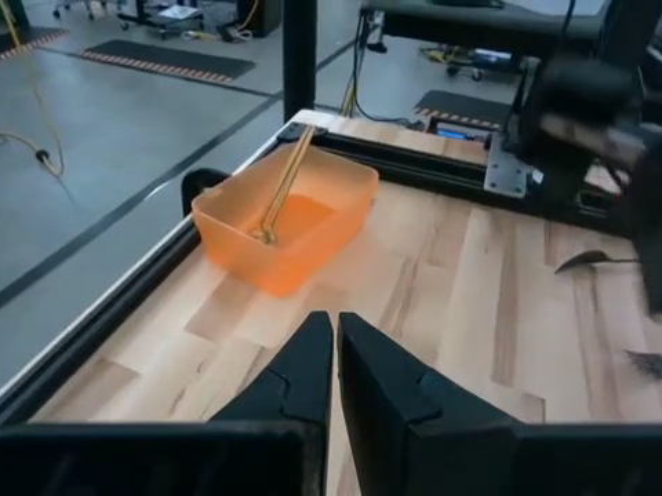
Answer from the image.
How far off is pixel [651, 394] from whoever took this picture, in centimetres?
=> 38.7
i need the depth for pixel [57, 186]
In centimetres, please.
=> 204.2
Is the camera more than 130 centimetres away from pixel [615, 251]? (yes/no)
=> no
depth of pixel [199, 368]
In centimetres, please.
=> 36.3
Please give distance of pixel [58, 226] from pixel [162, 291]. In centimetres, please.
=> 170.7
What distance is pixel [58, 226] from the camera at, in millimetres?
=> 1806
